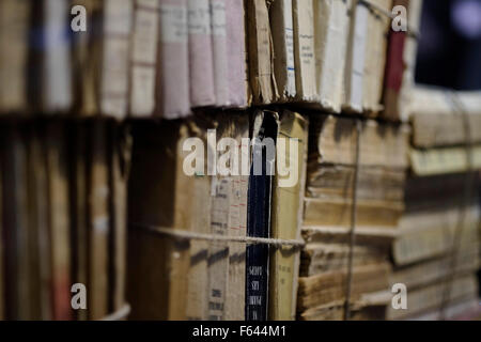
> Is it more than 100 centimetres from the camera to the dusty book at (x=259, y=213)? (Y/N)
N
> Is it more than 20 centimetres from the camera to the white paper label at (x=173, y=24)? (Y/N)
Y
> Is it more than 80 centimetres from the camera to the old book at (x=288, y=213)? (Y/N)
N
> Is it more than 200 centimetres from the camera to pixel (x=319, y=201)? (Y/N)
N
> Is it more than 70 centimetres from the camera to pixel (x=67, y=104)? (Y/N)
N
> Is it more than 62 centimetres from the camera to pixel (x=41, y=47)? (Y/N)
N
